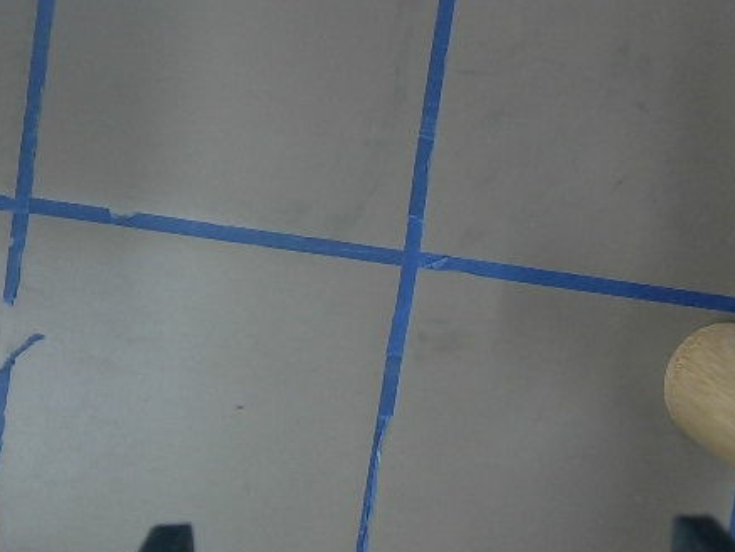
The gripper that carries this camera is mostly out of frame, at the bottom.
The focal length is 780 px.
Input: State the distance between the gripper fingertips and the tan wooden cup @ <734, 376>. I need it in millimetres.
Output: ~325 millimetres
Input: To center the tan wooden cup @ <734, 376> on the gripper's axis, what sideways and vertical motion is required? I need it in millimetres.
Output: right by 185 millimetres, down by 38 millimetres
